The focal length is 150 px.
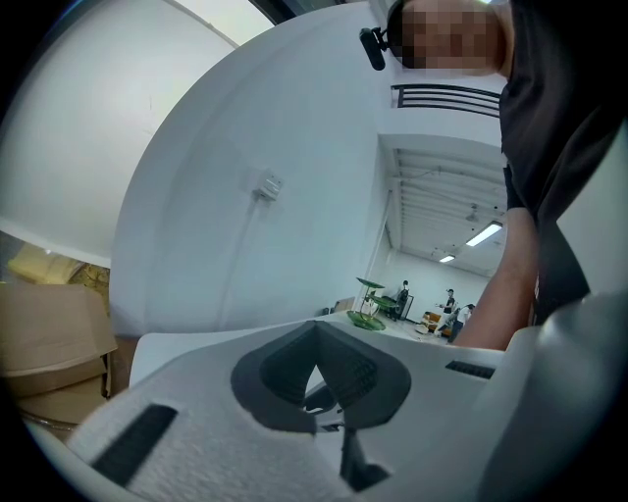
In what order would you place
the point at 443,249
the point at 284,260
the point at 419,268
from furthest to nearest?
the point at 419,268
the point at 443,249
the point at 284,260

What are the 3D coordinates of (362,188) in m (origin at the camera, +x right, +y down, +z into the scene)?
(0.431, -0.527, 1.233)

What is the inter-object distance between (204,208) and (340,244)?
3.119 ft

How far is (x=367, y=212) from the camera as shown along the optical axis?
1.475 meters

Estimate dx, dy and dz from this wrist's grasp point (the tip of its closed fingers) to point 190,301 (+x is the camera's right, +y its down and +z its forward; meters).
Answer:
(-0.400, 0.118, 0.265)

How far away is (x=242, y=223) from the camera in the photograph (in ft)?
1.561

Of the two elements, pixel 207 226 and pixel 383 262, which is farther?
pixel 383 262

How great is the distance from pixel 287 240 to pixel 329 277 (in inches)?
22.95

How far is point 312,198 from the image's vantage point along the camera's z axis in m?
0.735

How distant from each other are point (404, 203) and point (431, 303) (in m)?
4.254

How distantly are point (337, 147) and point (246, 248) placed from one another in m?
0.765

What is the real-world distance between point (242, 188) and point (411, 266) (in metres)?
6.267

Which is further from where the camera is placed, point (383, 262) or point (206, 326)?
point (383, 262)

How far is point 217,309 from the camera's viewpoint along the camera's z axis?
1.506ft

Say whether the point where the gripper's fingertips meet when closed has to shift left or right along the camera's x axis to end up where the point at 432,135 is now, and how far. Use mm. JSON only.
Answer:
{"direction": "right", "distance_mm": 1052}

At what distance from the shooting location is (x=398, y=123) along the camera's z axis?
1094 millimetres

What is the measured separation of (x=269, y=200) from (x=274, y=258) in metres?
0.247

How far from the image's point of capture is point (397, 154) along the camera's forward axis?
161.4 centimetres

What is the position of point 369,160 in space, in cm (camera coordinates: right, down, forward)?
(51.6, -82.0, 122.0)

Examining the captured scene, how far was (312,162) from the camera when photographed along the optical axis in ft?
2.172

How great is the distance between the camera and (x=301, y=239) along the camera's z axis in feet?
2.467

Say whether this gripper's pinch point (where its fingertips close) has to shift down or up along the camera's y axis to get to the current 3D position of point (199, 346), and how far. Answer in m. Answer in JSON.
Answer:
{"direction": "down", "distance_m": 0.211}

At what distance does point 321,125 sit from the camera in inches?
24.81

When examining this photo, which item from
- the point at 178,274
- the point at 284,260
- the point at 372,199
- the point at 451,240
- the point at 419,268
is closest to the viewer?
the point at 178,274

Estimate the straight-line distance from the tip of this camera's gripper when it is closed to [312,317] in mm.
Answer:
1080

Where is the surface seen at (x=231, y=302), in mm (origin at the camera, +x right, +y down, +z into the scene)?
(-316, 209, 501)

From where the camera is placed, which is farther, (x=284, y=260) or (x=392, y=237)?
(x=392, y=237)
